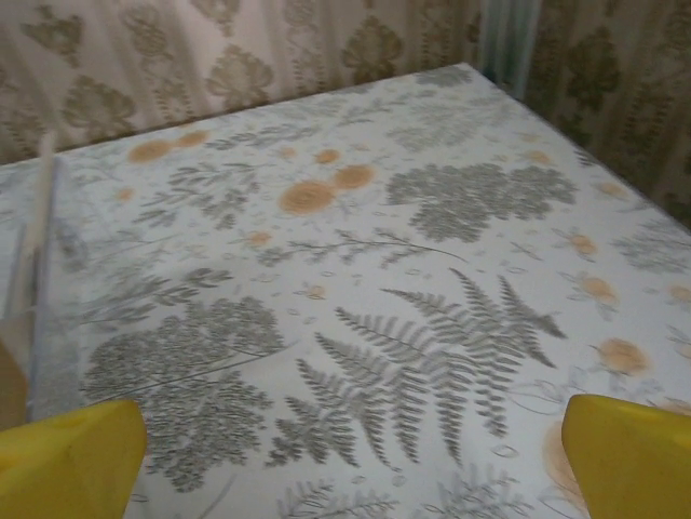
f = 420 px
Between the spot at (x=97, y=84) and the spot at (x=400, y=437), the one that lies farther from the camera is the spot at (x=97, y=84).
Between the spot at (x=263, y=301) and the spot at (x=415, y=394), the distance is ten centimetres.
The depth of the spot at (x=474, y=327) is twenty-two centimetres.
The camera sees the spot at (x=55, y=68) at a depth of thirty-eight centimetres.
From where the picture was taken, the spot at (x=415, y=394) is about twenty centimetres away.
Seen from the camera, the spot at (x=377, y=249) lies at a depth of twenty-seven centimetres.
